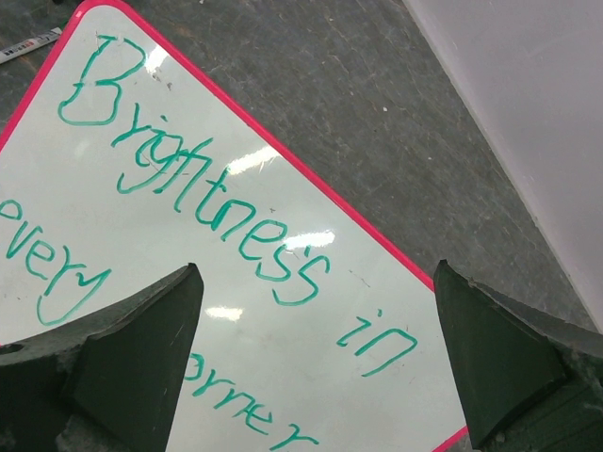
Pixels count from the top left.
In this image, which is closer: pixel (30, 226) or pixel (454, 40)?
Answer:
pixel (30, 226)
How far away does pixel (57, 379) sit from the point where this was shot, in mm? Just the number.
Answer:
68
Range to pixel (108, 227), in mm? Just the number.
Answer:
316
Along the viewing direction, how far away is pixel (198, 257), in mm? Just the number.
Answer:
312
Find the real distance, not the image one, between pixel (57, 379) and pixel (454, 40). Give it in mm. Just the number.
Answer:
726
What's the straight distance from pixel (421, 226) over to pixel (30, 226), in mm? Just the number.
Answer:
447
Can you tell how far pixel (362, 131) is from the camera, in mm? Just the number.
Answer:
570
